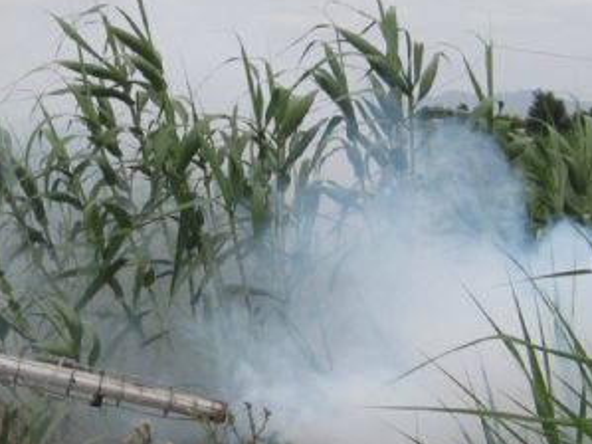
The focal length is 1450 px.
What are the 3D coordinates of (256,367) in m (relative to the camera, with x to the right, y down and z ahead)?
(-0.15, 0.57, 5.68)

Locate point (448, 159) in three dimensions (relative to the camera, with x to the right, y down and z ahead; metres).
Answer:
(0.65, -0.27, 6.18)

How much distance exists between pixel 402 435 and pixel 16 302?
2.63 metres

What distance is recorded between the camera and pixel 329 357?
18.4ft

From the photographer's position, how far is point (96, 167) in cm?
686

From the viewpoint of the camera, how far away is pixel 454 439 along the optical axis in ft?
14.5

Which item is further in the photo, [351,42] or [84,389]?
[351,42]

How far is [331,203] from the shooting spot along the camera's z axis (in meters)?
6.27

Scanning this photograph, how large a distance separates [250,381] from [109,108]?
1.70 meters

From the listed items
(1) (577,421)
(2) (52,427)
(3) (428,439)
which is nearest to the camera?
(1) (577,421)

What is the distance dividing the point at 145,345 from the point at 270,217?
78 cm

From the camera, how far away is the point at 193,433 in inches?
241

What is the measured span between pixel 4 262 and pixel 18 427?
32.5 inches

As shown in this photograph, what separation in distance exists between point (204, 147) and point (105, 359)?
112 centimetres

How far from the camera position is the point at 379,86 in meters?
6.21

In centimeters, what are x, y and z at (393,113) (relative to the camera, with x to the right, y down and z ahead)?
(42, -46, 625)

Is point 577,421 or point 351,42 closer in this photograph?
point 577,421

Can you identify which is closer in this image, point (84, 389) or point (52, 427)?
point (84, 389)

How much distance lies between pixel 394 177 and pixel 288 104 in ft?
1.80

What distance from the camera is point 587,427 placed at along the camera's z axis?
3.28 m

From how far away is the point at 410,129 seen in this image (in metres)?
6.25

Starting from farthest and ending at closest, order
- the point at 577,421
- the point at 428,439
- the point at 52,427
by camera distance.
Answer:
the point at 52,427, the point at 428,439, the point at 577,421

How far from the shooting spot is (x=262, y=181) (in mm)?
6194
